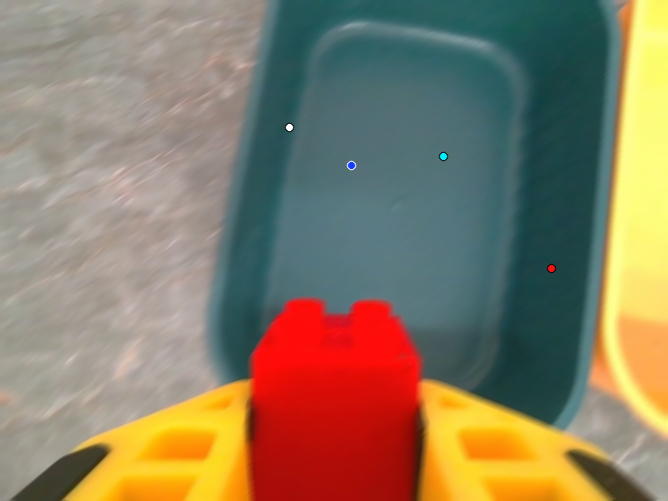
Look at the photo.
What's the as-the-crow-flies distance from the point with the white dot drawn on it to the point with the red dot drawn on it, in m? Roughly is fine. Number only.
0.16
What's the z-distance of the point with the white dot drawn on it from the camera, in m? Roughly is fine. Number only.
0.24
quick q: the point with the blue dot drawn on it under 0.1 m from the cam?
no
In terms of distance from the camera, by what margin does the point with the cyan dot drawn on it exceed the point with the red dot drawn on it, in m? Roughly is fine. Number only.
0.04
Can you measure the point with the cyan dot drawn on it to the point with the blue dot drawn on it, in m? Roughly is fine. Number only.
0.06
